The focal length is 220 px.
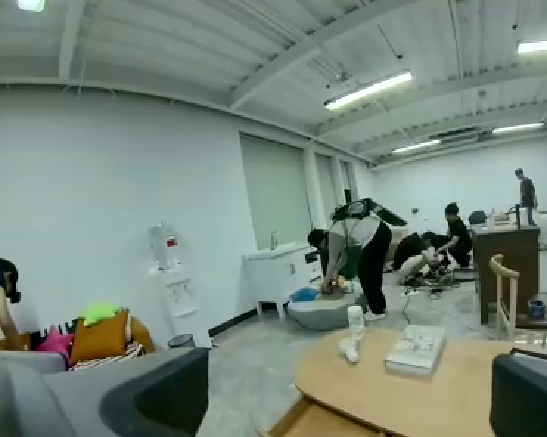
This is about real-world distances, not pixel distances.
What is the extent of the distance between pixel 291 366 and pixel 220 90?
122.90 inches

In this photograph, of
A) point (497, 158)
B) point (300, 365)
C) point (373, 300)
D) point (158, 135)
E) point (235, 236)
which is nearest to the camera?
point (300, 365)

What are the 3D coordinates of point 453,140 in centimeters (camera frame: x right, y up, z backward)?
(384.9, 191.6, -385.2)

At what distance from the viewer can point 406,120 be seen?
384.4 centimetres

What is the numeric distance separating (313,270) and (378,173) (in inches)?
130.07

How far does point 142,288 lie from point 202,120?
203.9 cm

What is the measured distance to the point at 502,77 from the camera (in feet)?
5.984

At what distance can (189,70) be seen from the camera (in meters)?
2.337

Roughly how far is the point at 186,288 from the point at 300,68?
266.8cm

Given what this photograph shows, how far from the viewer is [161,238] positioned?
2.055m

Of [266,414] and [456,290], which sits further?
[456,290]

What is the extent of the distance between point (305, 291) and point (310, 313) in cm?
42.5

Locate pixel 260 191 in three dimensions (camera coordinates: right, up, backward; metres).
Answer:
(-0.203, 0.410, -3.484)

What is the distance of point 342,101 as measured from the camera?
265.0cm

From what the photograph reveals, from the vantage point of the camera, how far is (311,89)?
2925 mm

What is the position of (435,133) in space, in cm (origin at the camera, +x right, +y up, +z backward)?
(332.1, 197.7, -386.2)

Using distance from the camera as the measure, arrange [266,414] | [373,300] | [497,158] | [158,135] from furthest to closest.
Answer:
[497,158], [158,135], [373,300], [266,414]

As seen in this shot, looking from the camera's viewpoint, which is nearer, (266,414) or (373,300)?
(266,414)

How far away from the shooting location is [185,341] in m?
1.787

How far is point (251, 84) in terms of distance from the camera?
2.527m

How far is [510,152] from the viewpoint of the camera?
3075mm

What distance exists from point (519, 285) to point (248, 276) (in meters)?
2.877

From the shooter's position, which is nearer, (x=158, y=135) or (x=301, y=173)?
(x=158, y=135)
